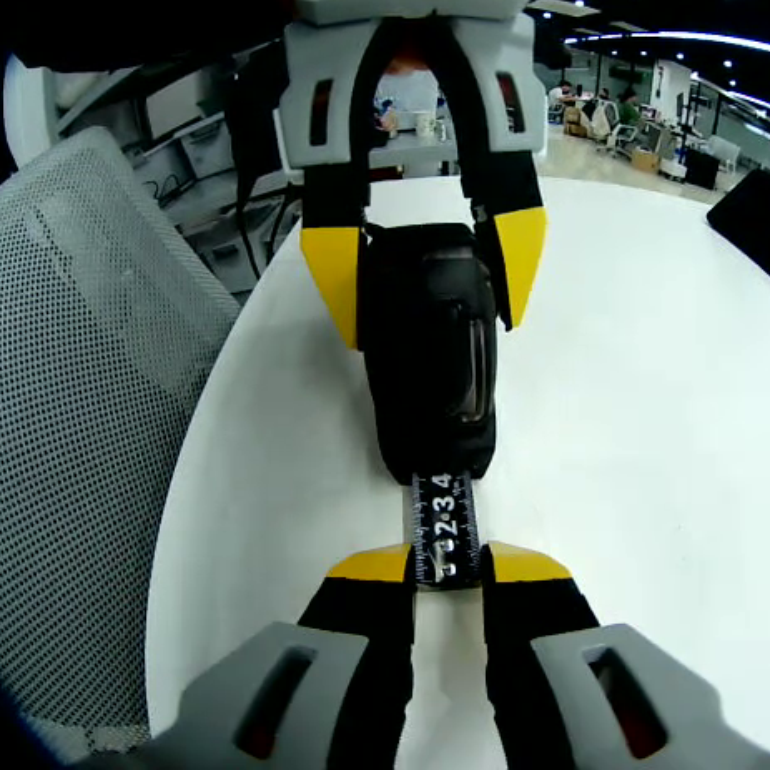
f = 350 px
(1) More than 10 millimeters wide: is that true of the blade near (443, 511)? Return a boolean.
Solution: true
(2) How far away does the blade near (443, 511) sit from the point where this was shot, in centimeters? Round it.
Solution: approximately 12 centimeters
